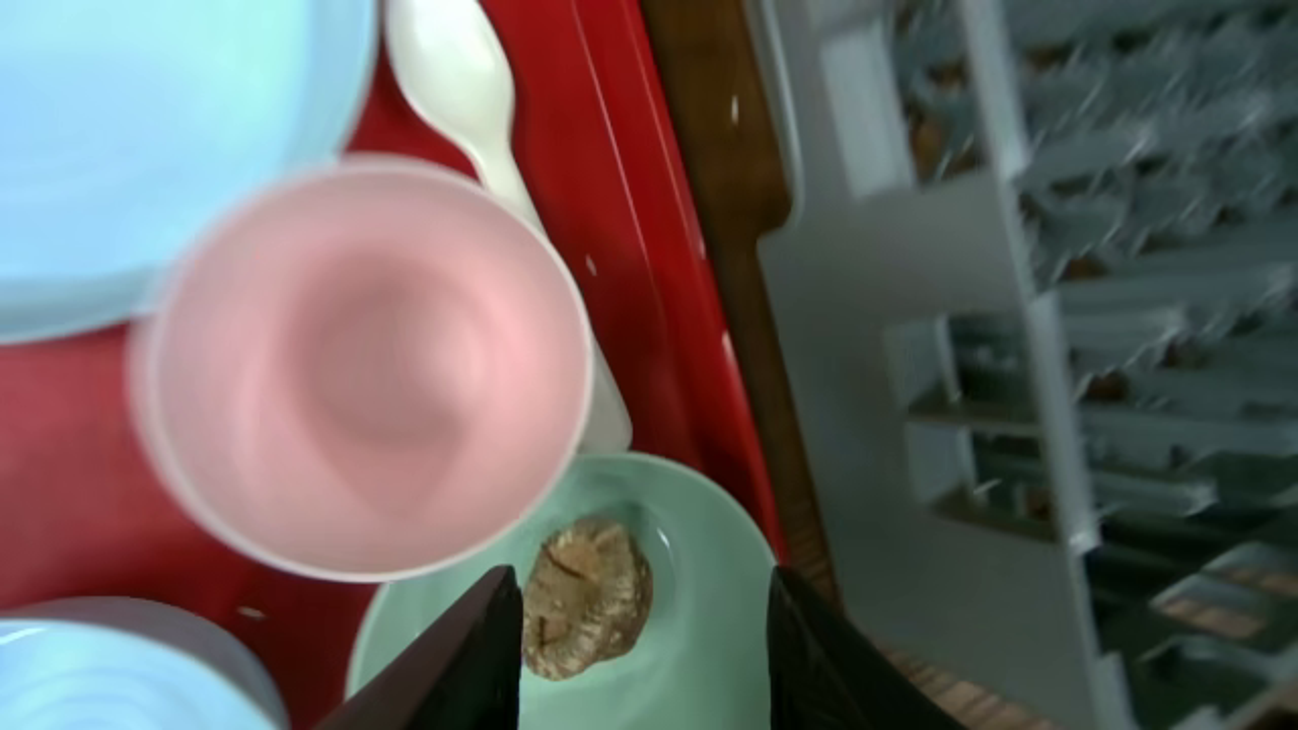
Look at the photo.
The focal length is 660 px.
Prompt: Hey, how wide's the pink cup near (362, 353)?
A. 0.34 m
B. 0.08 m
C. 0.04 m
D. 0.16 m
Response: B

Prompt: What's the depth to the red tray near (96, 536)?
A. 0.64 m
B. 0.17 m
C. 0.33 m
Response: B

Prompt: Estimate depth: the round plate near (177, 100).
A. 0.17 m
B. 0.08 m
Response: A

